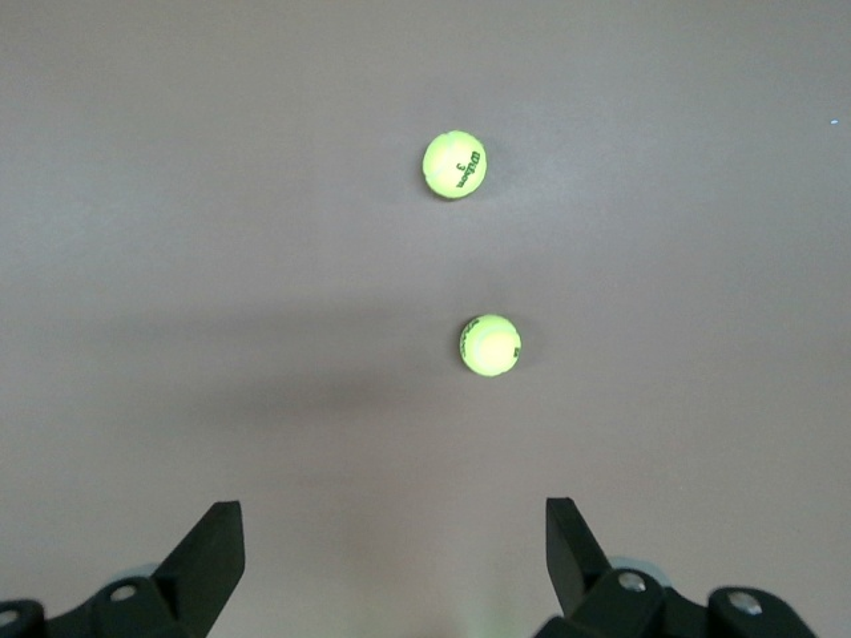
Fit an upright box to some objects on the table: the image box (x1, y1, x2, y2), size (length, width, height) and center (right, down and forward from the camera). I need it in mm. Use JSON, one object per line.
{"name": "yellow tennis ball", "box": [460, 315, 521, 377], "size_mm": [66, 61, 57], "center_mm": [72, 27, 585]}

